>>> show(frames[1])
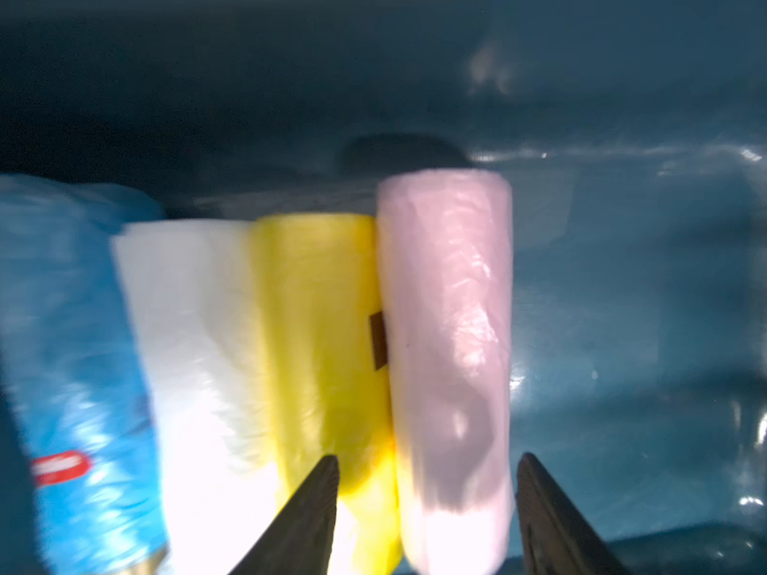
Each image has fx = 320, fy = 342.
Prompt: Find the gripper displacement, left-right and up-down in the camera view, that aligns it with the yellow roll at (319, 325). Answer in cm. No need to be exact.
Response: left 3 cm, then up 3 cm

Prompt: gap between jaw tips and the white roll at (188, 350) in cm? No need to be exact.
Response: 8 cm

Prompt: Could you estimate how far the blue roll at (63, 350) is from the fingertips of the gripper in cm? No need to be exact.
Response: 11 cm

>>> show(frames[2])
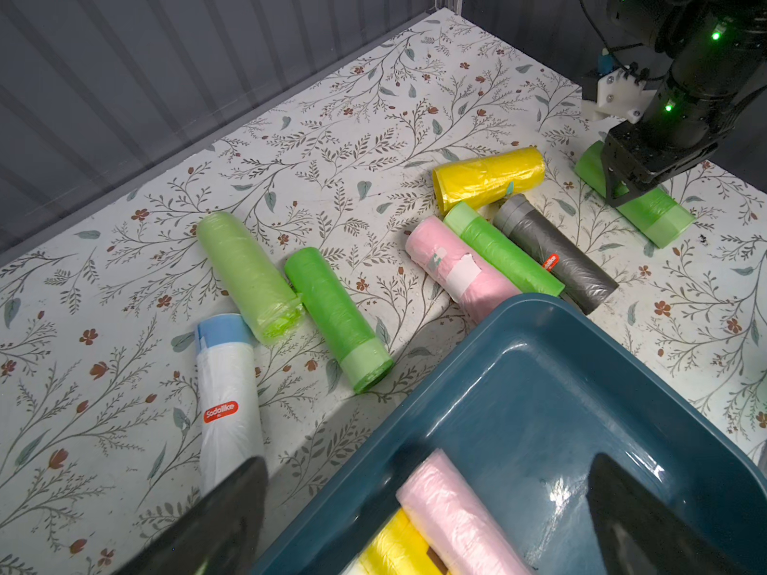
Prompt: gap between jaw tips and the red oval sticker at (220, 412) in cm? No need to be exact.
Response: 25 cm

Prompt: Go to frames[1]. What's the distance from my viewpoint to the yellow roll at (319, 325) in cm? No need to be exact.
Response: 10 cm

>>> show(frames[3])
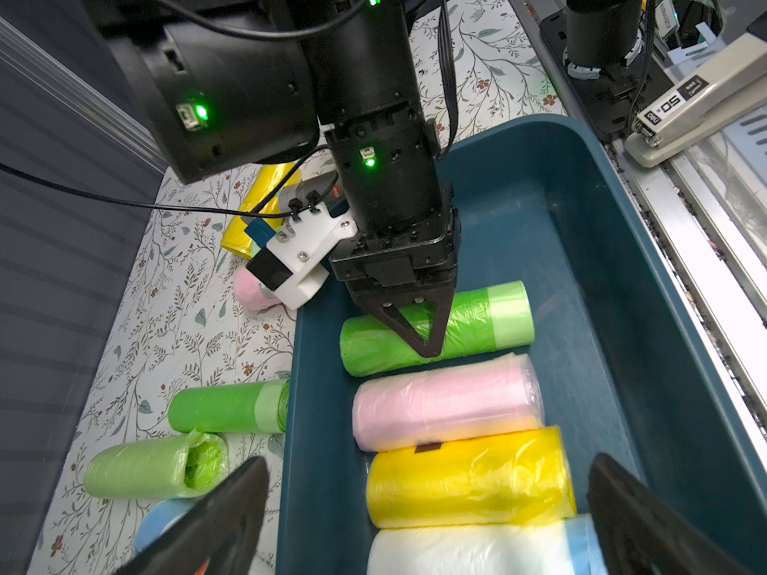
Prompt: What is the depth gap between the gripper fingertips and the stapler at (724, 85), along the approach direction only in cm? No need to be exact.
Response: 20 cm

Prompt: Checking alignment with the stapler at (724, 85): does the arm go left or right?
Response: right

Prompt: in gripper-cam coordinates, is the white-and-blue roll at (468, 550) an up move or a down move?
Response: down

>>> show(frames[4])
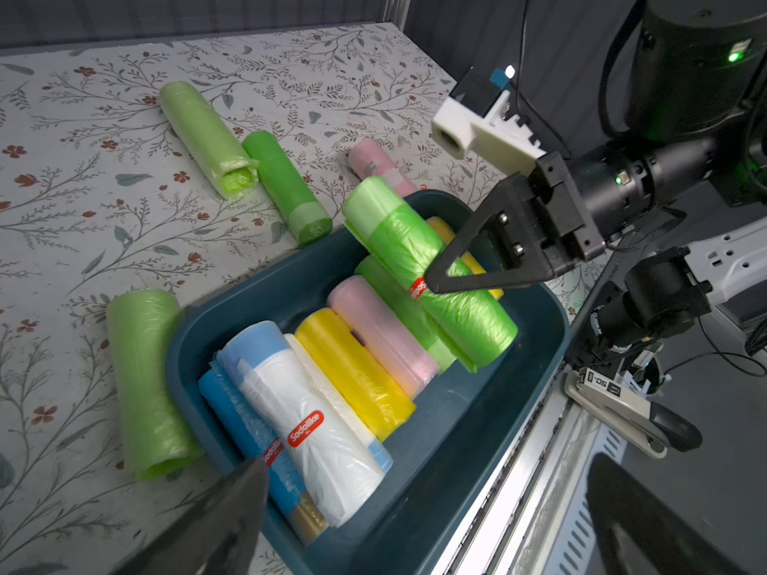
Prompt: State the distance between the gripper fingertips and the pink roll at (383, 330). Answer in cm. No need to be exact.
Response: 22 cm

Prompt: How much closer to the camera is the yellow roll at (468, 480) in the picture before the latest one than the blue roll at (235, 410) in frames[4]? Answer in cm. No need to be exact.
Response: 6 cm

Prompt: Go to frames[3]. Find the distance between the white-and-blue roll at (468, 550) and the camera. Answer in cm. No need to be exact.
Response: 18 cm

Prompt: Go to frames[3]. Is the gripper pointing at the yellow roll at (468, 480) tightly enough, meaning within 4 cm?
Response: no

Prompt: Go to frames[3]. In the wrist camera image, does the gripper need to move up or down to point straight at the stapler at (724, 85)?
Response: up

